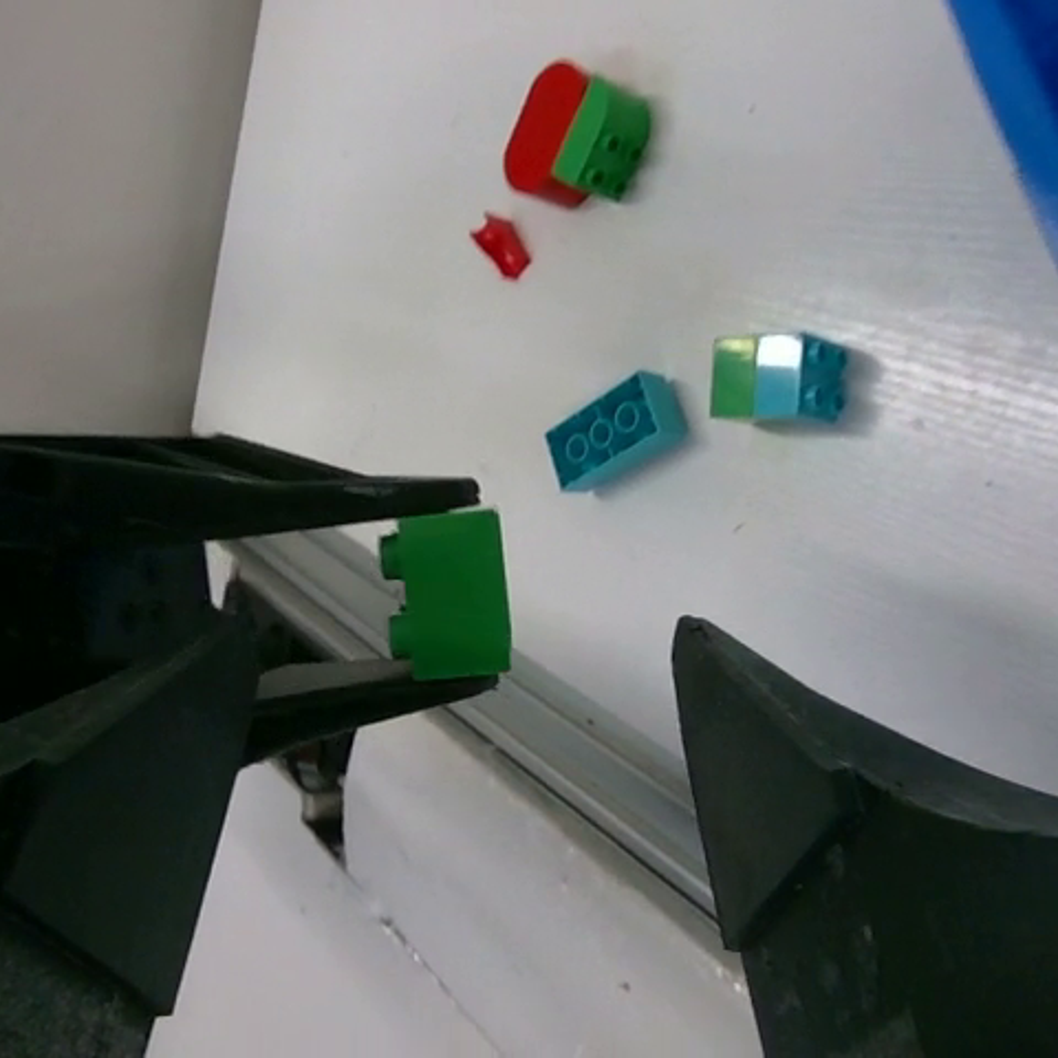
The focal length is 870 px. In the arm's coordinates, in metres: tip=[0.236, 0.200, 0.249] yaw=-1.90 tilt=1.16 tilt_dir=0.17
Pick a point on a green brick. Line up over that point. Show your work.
Green brick: at (448, 629)
Where the gripper would land: (970, 607)
Error right in the picture ~ -0.016 m
Error up in the picture ~ 0.000 m
Picture right, in the arm's axes = (cos(yaw), sin(yaw)) = (cos(-1.90), sin(-1.90)) = (-0.323, -0.946)
Picture up, in the arm's axes = (-sin(yaw), cos(yaw)) = (0.946, -0.323)
Move = error right * picture right + error up * picture up = -0.016 * (-0.323, -0.946) + 0.000 * (0.946, -0.323) = (0.005, 0.015) m
New position = tip + move = (0.236, 0.200) + (0.005, 0.015) = (0.241, 0.215) m
Length of the move = sqrt(0.005**2 + 0.015**2) = 0.016 m
Lined up already (within 0.02 m)? 0.016 < 0.02, so yes
